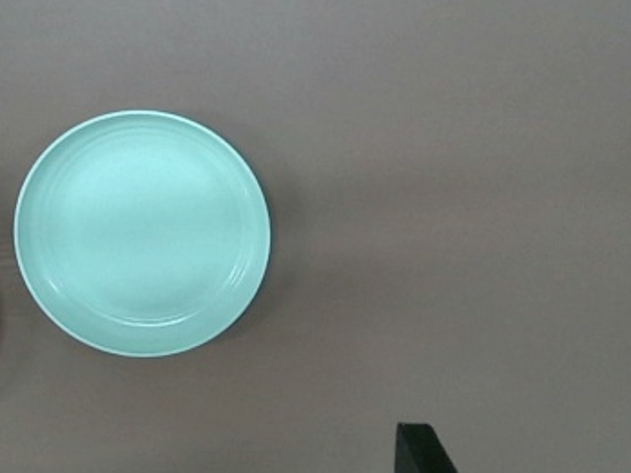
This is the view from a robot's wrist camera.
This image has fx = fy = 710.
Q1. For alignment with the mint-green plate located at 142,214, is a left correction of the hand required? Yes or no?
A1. Yes.

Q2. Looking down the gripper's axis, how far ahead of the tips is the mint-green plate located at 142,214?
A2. 39.6 cm forward.

